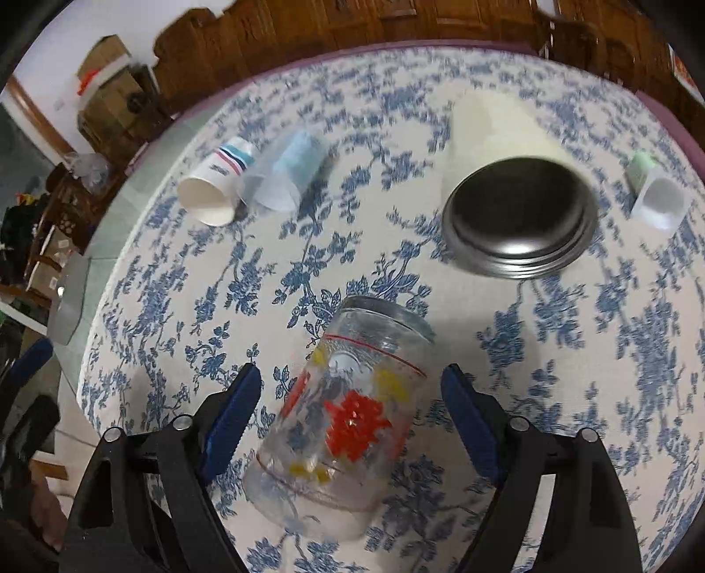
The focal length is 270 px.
The blue-flowered tablecloth at pixel [176, 282] and point [535, 234]: distance? Roughly is fine.
Answer:
13 in
For this photo, is point [442, 504] or point [183, 289] closer to the camera?
Answer:
point [442, 504]
Of point [556, 295] and the blue-flowered tablecloth at pixel [176, 282], is the latter farther from the camera?
Answer:
yep
How much distance lies between point [442, 504] and point [183, 289], point to point? Roughly is fine.
Answer:
11 in
